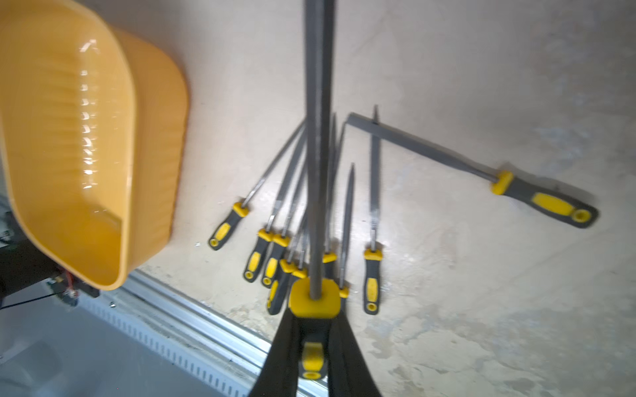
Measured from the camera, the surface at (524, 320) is 19.0cm away.
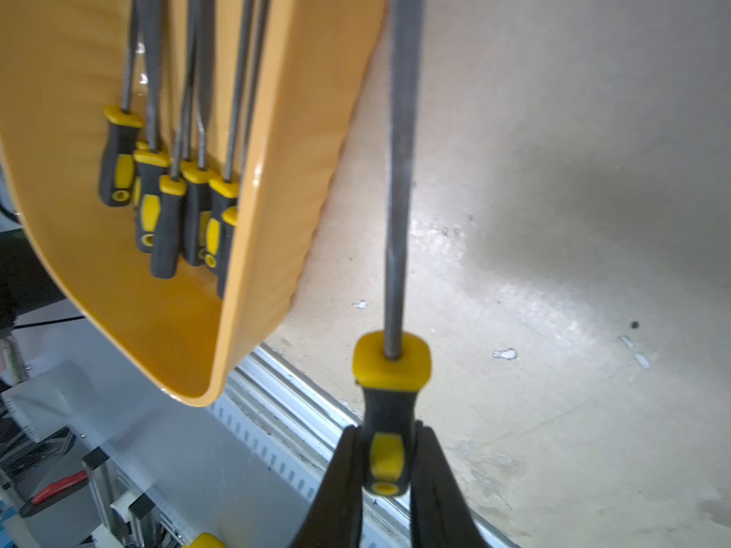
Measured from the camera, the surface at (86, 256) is 21.3cm away.
